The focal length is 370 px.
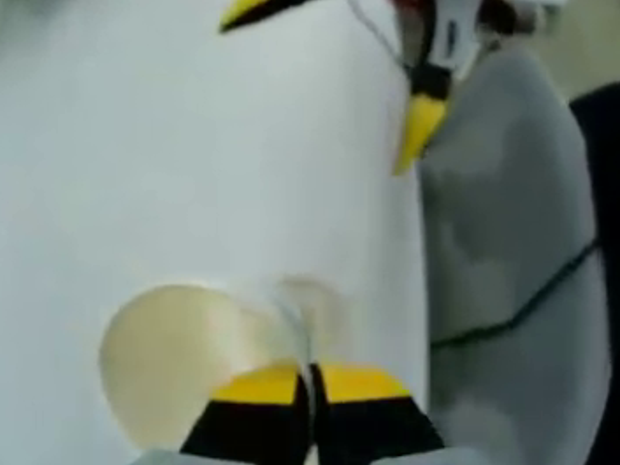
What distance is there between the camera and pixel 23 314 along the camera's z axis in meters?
0.384

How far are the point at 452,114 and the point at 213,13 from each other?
339 mm

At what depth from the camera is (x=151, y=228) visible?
1.296 feet

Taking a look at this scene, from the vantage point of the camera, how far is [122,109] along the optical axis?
417 mm

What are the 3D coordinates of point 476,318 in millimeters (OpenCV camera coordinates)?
(173, 91, 355)

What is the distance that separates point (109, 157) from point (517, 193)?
0.457 meters

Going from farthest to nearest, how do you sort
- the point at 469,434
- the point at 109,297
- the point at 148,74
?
the point at 148,74
the point at 109,297
the point at 469,434

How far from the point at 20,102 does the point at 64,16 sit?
6.56 inches

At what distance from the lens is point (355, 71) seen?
16.29 inches

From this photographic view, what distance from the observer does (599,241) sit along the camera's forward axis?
0.238 metres

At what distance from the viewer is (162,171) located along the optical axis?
40.4 centimetres

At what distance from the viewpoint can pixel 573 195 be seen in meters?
0.258

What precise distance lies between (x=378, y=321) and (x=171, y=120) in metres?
0.329

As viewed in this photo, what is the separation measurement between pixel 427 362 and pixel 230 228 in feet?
0.839

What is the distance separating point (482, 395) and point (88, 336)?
44.3 cm

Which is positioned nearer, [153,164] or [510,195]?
[510,195]

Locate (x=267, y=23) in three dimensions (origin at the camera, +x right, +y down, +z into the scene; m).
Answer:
(-0.054, -0.268, 0.427)

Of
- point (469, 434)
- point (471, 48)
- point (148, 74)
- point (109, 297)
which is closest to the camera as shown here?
point (471, 48)

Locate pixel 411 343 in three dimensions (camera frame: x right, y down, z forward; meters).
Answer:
(0.107, 0.117, 0.373)

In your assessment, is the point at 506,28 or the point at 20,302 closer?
the point at 506,28

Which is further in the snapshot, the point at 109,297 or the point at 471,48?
the point at 109,297

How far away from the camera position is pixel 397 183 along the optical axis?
395 mm

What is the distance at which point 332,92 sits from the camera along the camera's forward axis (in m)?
0.411
